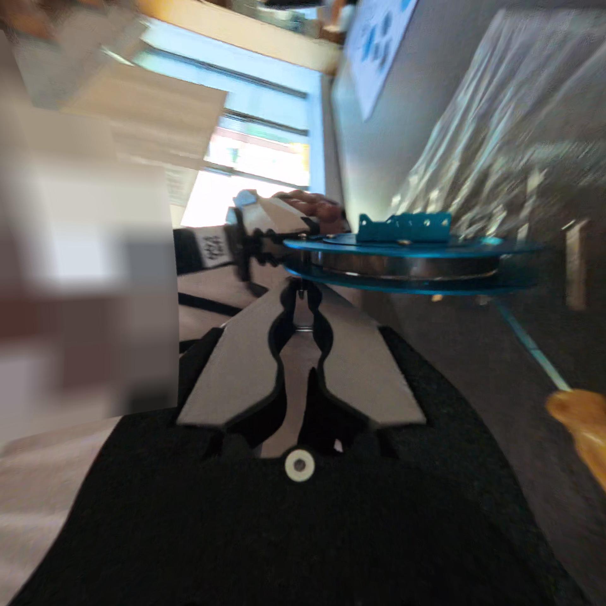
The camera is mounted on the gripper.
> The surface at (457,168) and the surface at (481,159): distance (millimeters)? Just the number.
20
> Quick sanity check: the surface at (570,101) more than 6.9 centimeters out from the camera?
yes
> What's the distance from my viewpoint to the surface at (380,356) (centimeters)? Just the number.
8.2
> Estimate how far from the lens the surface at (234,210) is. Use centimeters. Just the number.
22.6
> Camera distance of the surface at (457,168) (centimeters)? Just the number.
18.0
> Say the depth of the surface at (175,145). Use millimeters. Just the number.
2414
